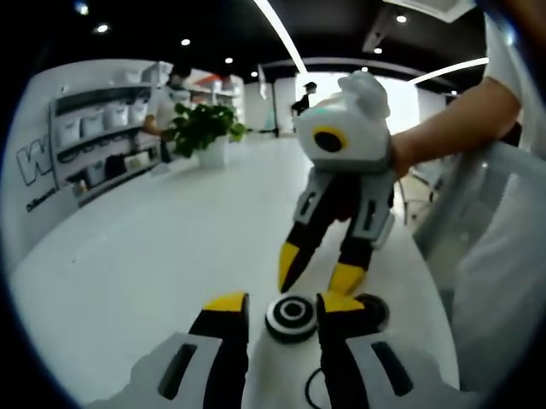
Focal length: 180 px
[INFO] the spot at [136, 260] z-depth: 0.206 m
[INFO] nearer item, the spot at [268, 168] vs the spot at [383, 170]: The spot at [383, 170]
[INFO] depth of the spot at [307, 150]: 0.152 m
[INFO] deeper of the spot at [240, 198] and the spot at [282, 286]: The spot at [240, 198]
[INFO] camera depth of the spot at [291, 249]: 0.165 m
